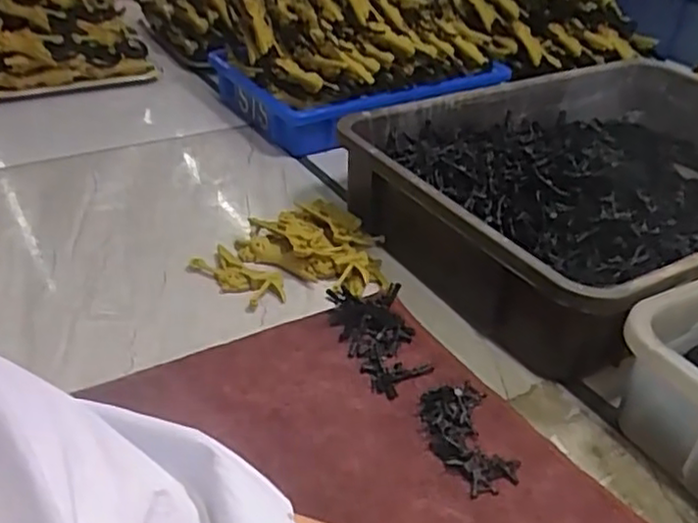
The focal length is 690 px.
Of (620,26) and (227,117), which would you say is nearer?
(227,117)

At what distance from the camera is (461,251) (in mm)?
593

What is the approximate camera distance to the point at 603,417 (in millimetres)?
532

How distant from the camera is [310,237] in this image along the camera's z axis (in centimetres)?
66.7

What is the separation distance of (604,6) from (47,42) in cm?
80.8

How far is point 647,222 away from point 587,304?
20.6 cm

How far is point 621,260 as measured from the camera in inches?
25.05

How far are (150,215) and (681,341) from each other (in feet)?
1.681

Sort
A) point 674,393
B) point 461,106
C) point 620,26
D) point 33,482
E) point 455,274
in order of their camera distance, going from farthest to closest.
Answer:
point 620,26 → point 461,106 → point 455,274 → point 674,393 → point 33,482

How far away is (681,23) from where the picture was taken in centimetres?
118.8

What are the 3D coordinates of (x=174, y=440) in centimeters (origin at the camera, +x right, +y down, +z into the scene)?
(-6.0, 6.1, 23.2)

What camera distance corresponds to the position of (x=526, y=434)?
19.96 inches

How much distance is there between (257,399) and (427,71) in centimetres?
55.6

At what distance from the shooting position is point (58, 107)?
93.6cm

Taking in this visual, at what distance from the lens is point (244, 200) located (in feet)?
2.555

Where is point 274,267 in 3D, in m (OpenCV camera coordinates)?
(-0.072, 0.006, 0.660)

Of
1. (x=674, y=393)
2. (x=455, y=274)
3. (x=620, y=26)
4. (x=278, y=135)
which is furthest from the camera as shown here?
(x=620, y=26)

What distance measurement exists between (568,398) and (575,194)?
21.6 cm

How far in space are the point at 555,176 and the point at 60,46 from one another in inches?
24.62

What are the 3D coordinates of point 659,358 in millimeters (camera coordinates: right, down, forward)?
(202, 64, 451)

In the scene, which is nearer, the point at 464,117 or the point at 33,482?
the point at 33,482

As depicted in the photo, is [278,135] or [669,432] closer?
[669,432]

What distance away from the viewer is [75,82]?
3.019 ft
